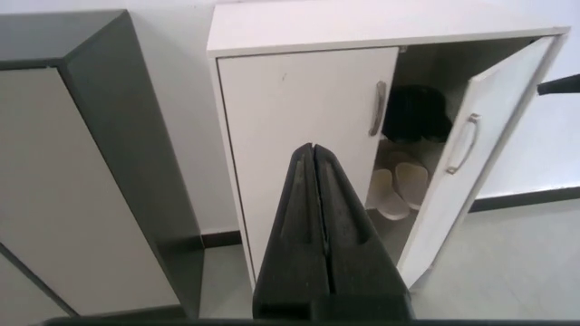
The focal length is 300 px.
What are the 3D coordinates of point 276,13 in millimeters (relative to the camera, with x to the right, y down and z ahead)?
(-21, -259, 506)

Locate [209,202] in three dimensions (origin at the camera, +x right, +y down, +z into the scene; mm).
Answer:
(-235, 105, 890)

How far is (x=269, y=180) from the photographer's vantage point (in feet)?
1.644

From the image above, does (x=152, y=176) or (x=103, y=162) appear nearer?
(x=103, y=162)

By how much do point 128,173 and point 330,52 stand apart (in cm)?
37.1

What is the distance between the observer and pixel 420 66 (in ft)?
2.308

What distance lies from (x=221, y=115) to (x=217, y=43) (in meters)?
0.090

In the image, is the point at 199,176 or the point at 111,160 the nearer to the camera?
the point at 111,160

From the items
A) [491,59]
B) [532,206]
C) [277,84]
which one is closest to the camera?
[277,84]

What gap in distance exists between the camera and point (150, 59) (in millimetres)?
611

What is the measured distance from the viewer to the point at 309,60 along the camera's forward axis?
378mm

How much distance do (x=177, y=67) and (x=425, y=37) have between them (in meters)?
0.479

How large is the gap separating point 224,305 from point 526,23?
3.039ft

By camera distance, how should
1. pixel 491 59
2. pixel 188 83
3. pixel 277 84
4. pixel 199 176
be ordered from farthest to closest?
pixel 199 176
pixel 188 83
pixel 491 59
pixel 277 84

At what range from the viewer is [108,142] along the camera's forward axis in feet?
1.418

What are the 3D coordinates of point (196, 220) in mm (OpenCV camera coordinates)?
(-285, 164, 920)

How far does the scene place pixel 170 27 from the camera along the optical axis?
58.0 centimetres

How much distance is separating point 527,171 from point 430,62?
688 mm

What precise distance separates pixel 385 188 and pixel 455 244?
0.459 meters

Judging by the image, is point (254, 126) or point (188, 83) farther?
point (188, 83)

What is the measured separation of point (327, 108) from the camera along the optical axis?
1.409 feet

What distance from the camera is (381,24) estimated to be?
1.417 feet

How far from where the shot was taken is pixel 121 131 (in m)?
0.477
